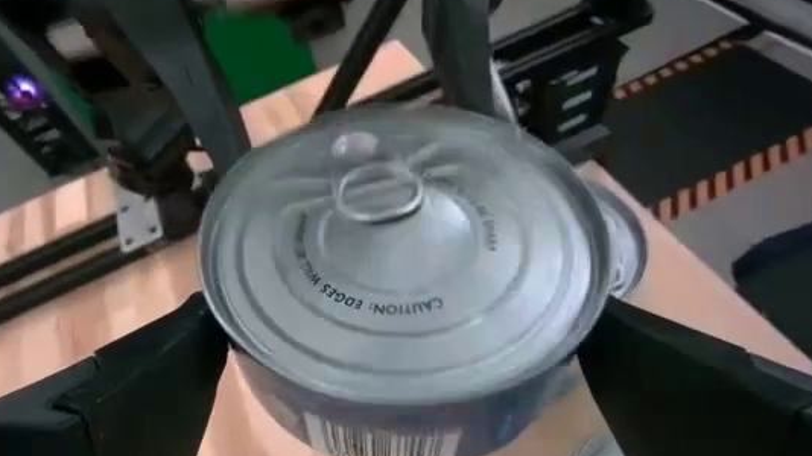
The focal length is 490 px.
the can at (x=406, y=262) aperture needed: 3.1 inches
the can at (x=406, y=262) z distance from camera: 3.7 inches
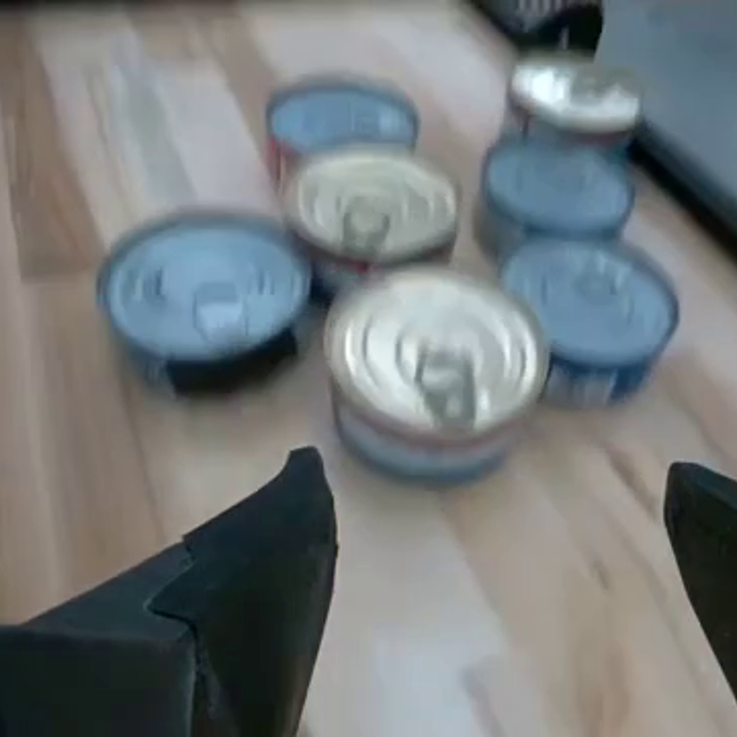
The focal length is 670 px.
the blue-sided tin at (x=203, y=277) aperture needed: 3.2 inches
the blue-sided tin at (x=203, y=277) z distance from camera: 10.9 inches
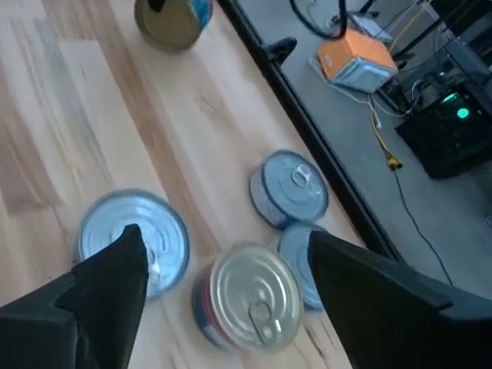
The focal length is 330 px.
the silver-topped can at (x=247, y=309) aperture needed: 3.5 inches
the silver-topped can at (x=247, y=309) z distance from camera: 10.0 inches
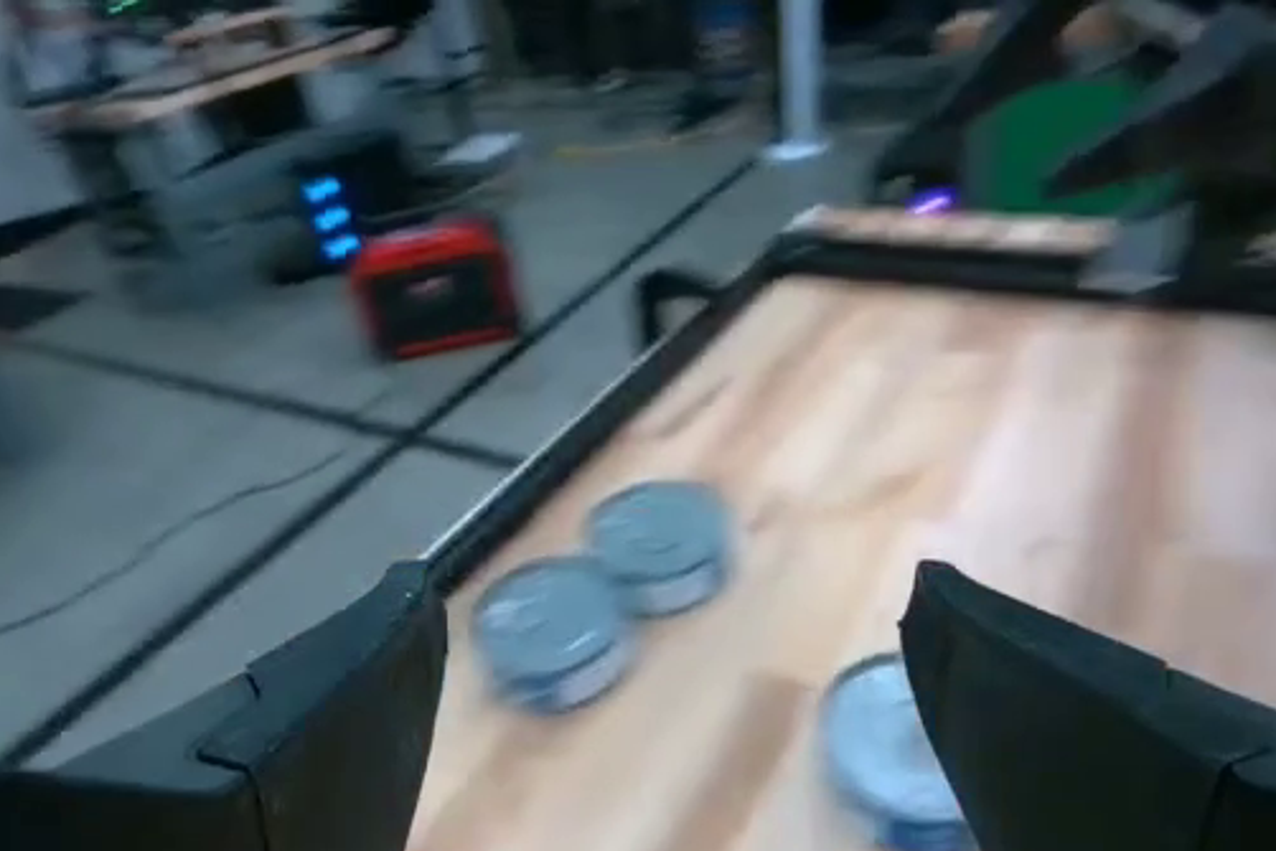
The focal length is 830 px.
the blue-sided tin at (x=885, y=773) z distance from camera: 13.6 inches
